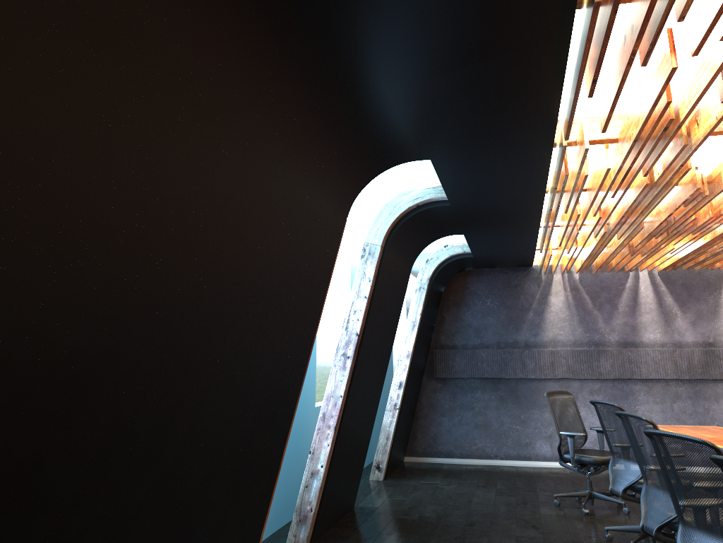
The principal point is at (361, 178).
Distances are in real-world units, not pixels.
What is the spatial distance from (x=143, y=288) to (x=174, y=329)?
356 millimetres

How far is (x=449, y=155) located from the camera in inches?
178

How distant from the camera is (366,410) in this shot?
659cm

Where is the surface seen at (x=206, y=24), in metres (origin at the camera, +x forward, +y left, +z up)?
(2.36, 0.59, 0.59)

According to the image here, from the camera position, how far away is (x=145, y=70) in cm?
216

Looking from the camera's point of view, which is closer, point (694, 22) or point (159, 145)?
point (159, 145)

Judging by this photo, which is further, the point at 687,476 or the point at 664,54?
the point at 687,476

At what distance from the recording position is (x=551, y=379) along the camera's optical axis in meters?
9.81

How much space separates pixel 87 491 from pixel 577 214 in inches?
189

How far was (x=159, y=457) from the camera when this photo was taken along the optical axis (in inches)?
108

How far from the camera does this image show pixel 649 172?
450 centimetres

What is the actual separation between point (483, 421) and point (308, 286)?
693 centimetres

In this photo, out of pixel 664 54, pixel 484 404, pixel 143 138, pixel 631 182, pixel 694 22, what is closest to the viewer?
pixel 143 138

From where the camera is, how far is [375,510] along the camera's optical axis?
684 centimetres

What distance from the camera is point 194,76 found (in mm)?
2436

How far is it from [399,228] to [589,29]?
3769 mm

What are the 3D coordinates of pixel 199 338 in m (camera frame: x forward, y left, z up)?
(2.88, 0.75, -0.74)

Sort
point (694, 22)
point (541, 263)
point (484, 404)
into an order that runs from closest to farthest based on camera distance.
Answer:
point (694, 22)
point (541, 263)
point (484, 404)

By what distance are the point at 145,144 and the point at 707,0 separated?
2.30 metres

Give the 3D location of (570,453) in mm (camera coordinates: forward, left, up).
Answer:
(6876, -2317, -3050)

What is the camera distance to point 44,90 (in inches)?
69.4

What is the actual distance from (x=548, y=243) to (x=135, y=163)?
6078mm

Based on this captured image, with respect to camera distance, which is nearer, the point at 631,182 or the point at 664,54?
the point at 664,54
